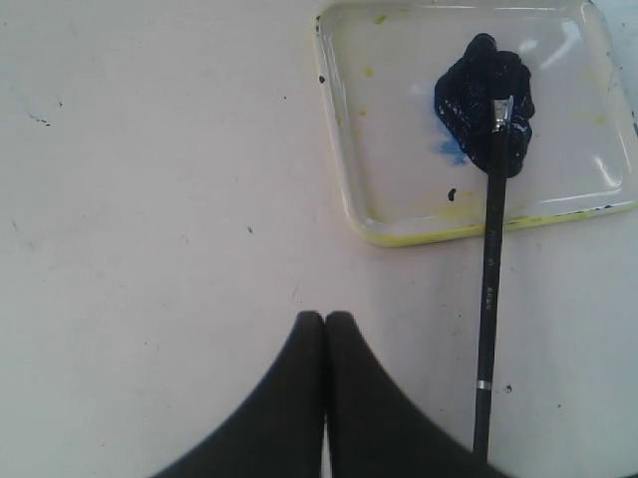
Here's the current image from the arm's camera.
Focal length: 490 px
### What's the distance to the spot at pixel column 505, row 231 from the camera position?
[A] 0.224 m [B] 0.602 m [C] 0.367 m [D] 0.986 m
C

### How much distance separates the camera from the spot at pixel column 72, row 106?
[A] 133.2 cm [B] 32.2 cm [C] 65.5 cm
B

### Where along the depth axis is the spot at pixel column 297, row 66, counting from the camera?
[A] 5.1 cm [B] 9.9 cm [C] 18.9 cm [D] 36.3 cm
D

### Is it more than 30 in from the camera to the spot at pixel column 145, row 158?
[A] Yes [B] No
B

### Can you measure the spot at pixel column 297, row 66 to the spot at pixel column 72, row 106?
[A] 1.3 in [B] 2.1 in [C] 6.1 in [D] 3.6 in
C

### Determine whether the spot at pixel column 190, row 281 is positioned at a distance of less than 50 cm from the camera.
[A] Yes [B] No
A

